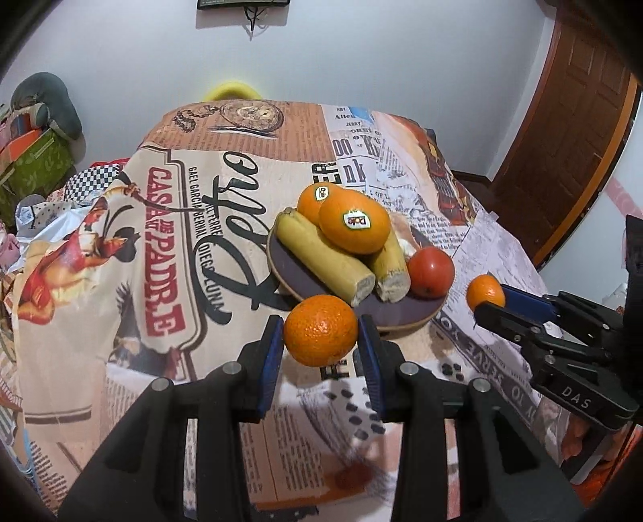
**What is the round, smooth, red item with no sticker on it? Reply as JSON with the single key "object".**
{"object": "tomato"}

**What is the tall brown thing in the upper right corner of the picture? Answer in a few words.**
A wooden door

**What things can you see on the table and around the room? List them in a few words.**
Oranges, tomato, yellowish produce, plate, printed cloth, gripper arms, door

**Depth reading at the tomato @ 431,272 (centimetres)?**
20.6

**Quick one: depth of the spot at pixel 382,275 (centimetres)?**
21.3

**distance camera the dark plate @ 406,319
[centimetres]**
19.6

